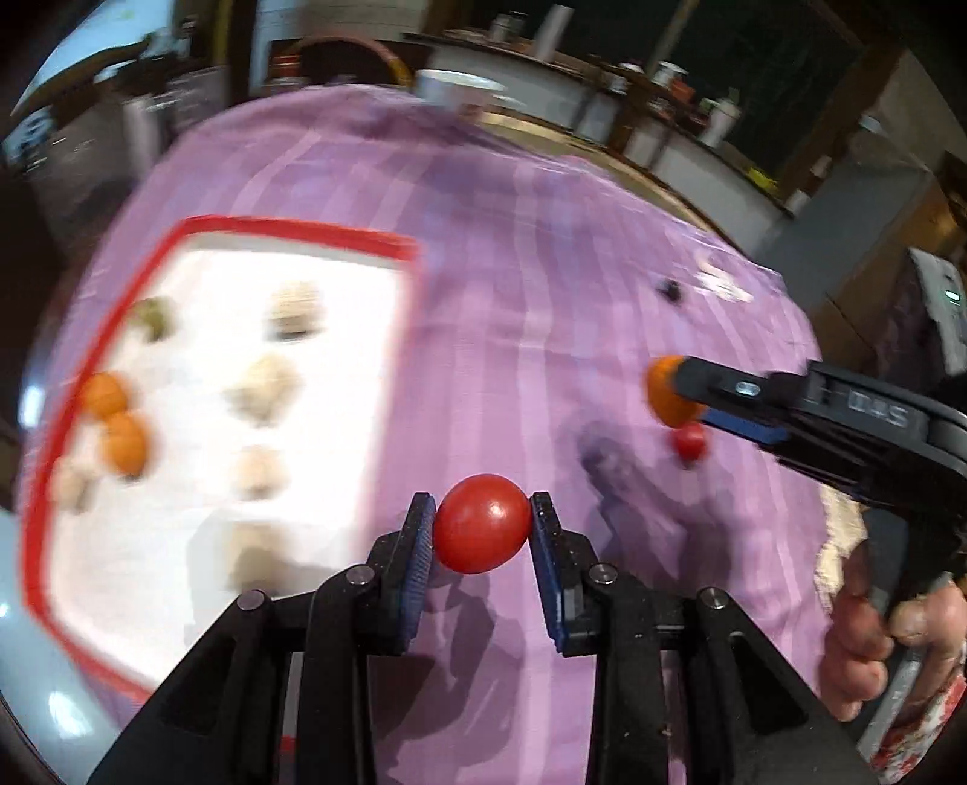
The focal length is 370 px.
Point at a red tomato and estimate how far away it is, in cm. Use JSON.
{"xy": [481, 524], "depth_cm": 10.5}
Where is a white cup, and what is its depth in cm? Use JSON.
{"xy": [468, 96], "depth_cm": 33.2}
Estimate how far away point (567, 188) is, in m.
0.395
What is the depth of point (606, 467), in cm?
22.4
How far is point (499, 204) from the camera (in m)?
0.349
